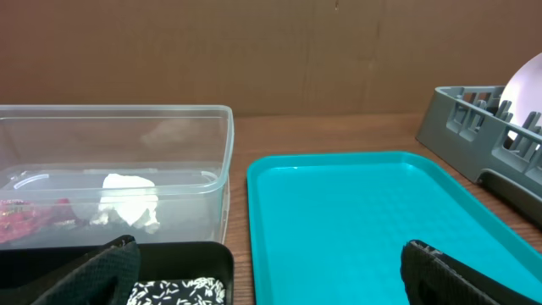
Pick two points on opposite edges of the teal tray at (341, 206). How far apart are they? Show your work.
Actual span ≈ 30.5 cm
Edge pixels: (251, 230), (506, 226)
Span in pixels = √((506 − 251)² + (230 − 226)²) = 255 px
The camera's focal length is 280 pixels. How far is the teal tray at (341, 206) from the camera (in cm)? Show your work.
Distance from the camera = focal length × actual span / span in pixels = 280 × 30.5 / 255 = 33.5 cm
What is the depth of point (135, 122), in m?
0.37
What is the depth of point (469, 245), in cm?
31.2
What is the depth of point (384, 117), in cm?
63.5
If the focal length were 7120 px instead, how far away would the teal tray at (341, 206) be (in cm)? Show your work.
Distance from the camera = focal length × actual span / span in pixels = 7120 × 30.5 / 255 = 851.6 cm
